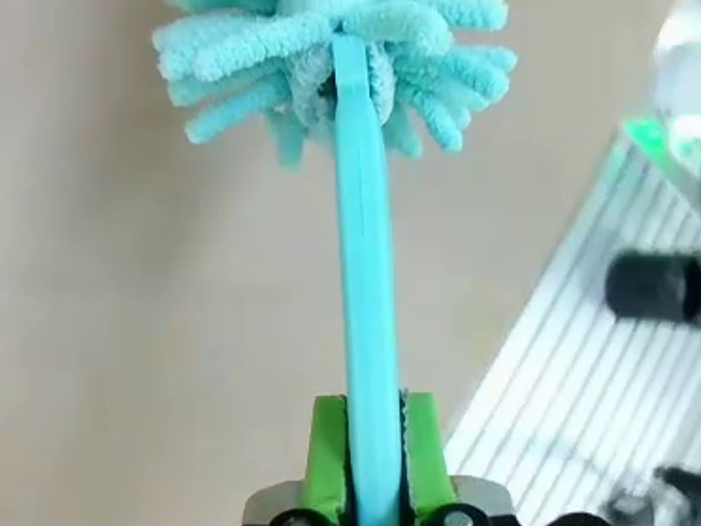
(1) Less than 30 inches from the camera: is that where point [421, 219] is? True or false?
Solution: True.
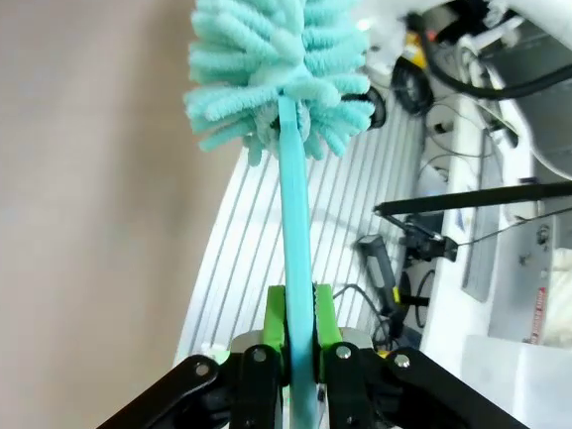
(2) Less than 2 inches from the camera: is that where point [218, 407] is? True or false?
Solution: False.
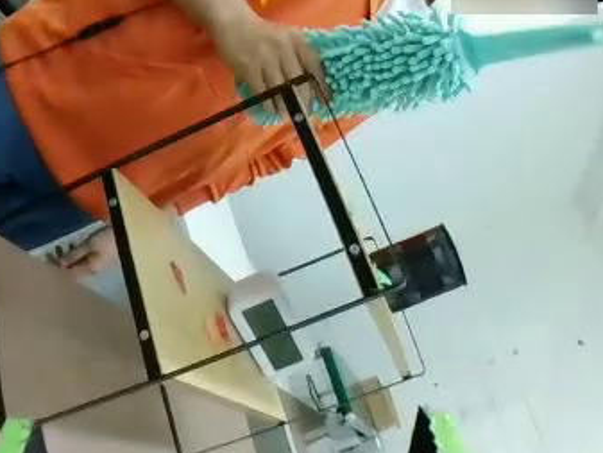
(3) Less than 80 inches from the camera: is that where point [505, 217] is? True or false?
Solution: False.
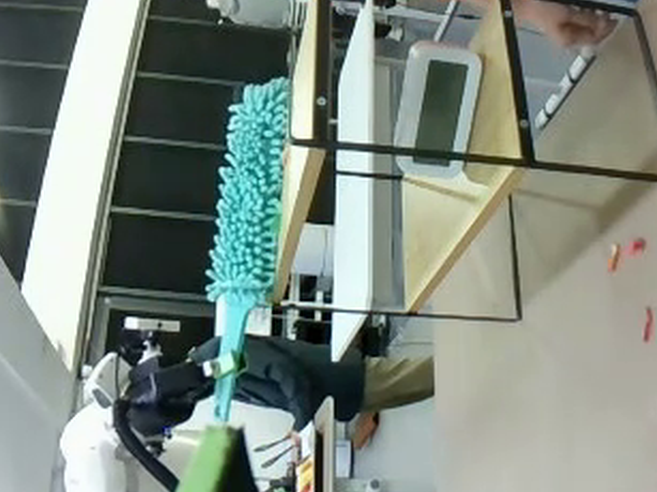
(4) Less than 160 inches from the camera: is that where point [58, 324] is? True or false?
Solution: False.
